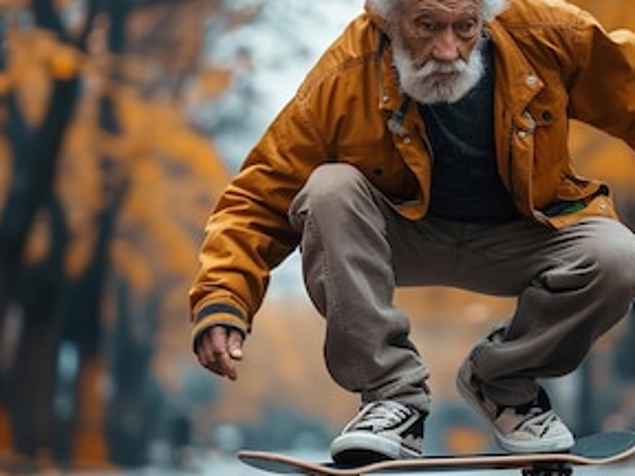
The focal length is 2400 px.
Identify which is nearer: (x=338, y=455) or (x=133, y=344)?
(x=338, y=455)

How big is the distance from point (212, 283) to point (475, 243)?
0.84 metres

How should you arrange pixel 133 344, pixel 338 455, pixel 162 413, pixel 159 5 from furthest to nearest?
pixel 162 413
pixel 133 344
pixel 159 5
pixel 338 455

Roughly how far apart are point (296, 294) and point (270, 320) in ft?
15.6

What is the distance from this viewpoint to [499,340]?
691cm

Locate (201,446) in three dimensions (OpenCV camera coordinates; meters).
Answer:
(-2.55, 4.60, 53.16)

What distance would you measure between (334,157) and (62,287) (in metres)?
19.3

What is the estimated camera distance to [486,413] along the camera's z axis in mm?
6925

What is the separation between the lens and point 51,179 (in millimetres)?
22840

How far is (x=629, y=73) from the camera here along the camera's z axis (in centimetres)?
683

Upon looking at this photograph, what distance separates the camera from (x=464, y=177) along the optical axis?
6752mm

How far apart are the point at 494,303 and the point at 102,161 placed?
2082 centimetres

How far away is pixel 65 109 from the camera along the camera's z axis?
22578 millimetres

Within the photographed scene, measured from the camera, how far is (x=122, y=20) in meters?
26.5

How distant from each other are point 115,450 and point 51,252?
12436 mm

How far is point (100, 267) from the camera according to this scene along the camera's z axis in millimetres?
28591

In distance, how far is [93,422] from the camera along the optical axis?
31296 millimetres

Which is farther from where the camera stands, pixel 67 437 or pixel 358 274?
pixel 67 437

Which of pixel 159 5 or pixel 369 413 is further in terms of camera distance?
pixel 159 5

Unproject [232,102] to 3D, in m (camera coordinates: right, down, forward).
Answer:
(-1.33, -2.13, 37.85)

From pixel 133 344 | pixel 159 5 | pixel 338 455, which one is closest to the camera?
pixel 338 455

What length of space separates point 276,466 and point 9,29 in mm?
16160

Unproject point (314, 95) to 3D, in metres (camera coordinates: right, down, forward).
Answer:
(-0.01, -0.39, 6.65)
